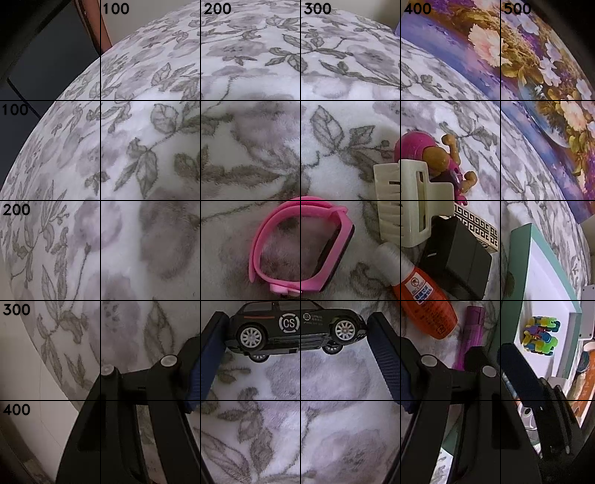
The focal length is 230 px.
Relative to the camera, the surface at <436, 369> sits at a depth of 6.5 cm.
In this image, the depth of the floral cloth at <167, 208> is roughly 13.8 cm.
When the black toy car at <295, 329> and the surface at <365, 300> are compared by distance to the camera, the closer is the black toy car at <295, 329>.
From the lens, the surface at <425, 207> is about 12.9 cm away.
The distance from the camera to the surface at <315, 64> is 18.0 cm.
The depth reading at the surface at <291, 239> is 14.1 cm.
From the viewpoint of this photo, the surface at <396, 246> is 13.3 cm away.
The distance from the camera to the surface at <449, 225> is 12.6 cm.
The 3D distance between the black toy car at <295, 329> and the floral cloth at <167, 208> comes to 11.7 cm.
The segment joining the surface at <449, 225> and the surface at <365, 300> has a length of 7.7 cm.
